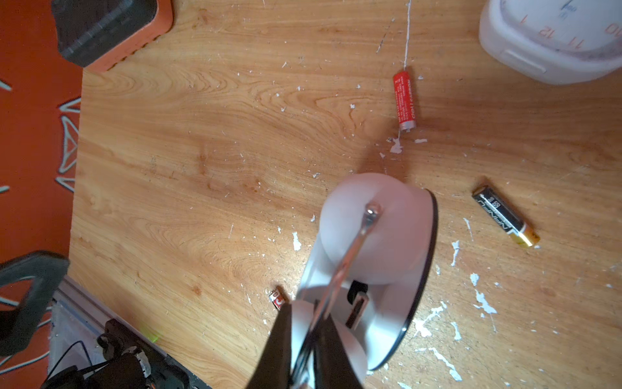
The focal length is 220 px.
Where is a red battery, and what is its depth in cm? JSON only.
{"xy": [402, 85], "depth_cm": 19.1}
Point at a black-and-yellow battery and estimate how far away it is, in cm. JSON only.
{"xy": [517, 229], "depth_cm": 16.3}
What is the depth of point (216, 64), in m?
0.286
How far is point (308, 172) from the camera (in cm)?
24.1
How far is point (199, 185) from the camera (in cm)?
30.2
